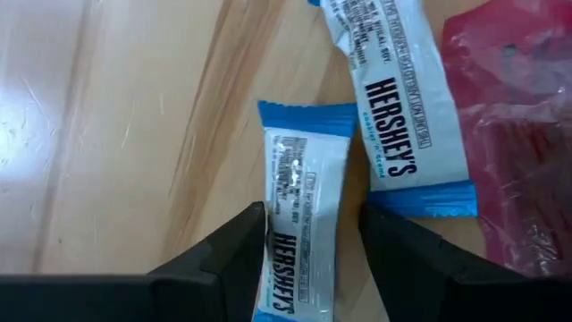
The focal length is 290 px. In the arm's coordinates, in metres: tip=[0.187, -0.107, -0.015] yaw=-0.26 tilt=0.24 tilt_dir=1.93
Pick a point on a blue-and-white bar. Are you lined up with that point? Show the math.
Blue-and-white bar: pixel (299, 179)
Going straight down, the gripper lands at: (315, 214)
Offset right in the image ≈ -0.003 m
Offset up in the image ≈ 0.017 m
Image right, in the arm's axes = (cos(yaw), sin(yaw)) = (cos(-0.26), sin(-0.26)) = (0.966, -0.257)
Image up, in the arm's axes = (-sin(yaw), cos(yaw)) = (0.257, 0.966)
Move = offset right × image right + offset up × image up = -0.003 × (0.966, -0.257) + 0.017 × (0.257, 0.966) = (0.001, 0.017) m
Target = tip + move = (0.187, -0.107) + (0.001, 0.017) = (0.188, -0.090) m
Distance to move = √(0.001² + 0.017²) = 0.017 m
Lined up (within 0.02 m)? 0.017 < 0.02, so yes
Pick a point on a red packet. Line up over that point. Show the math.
Red packet: pixel (523, 134)
Going straight down, the gripper lands at: (315, 214)
Offset right in the image ≈ 0.063 m
Offset up in the image ≈ 0.030 m
Image right, in the arm's axes = (cos(yaw), sin(yaw)) = (cos(-0.26), sin(-0.26)) = (0.966, -0.257)
Image up, in the arm's axes = (-sin(yaw), cos(yaw)) = (0.257, 0.966)
Move = offset right × image right + offset up × image up = 0.063 × (0.966, -0.257) + 0.030 × (0.257, 0.966) = (0.069, 0.013) m
Target = tip + move = (0.187, -0.107) + (0.069, 0.013) = (0.256, -0.094) m
Distance to move = √(0.069² + 0.013²) = 0.070 m
Already lined up (within 0.02 m)? 0.070 ≥ 0.02, so no
